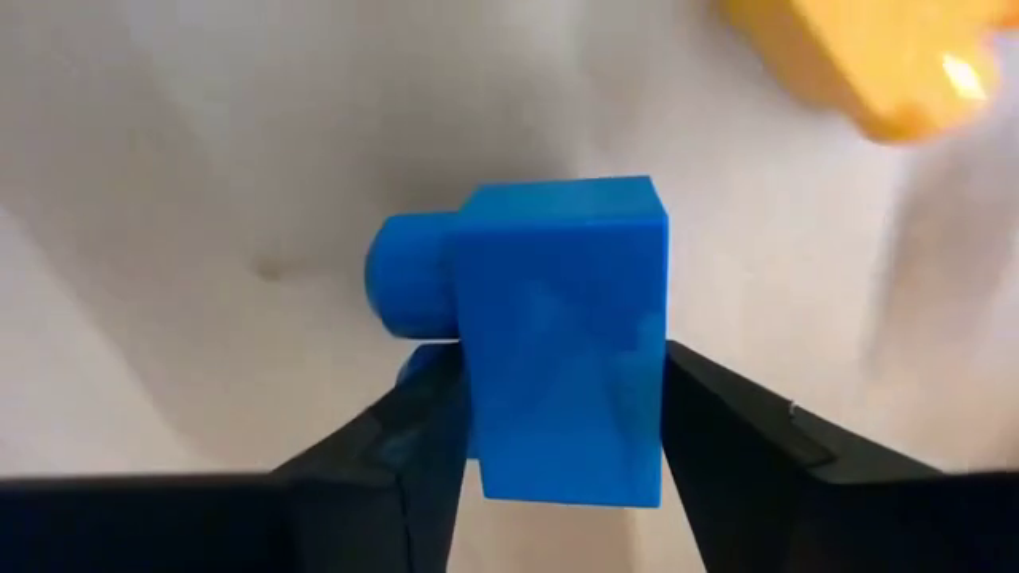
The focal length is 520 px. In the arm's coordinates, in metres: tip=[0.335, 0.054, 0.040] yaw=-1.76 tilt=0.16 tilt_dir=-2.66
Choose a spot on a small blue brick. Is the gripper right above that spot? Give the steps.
Small blue brick: at (559, 333)
Going straight down, the gripper lands at: (557, 375)
Error right in the image: about -0.002 m
Error up in the image: about 0.018 m
Image right, in the arm's axes = (cos(yaw), sin(yaw)) = (cos(-1.76), sin(-1.76)) = (-0.188, -0.982)
Image up, in the arm's axes = (-sin(yaw), cos(yaw)) = (0.982, -0.188)
Move = error right * image right + error up * image up = -0.002 * (-0.188, -0.982) + 0.018 * (0.982, -0.188) = (0.018, -0.001) m
Goal = tip + move = (0.335, 0.054) + (0.018, -0.001) = (0.353, 0.053) m
Distance to move = sqrt(0.018^2 + (-0.001)^2) = 0.018 m
Lined up (within 0.02 m)? 0.018 < 0.02, so yes
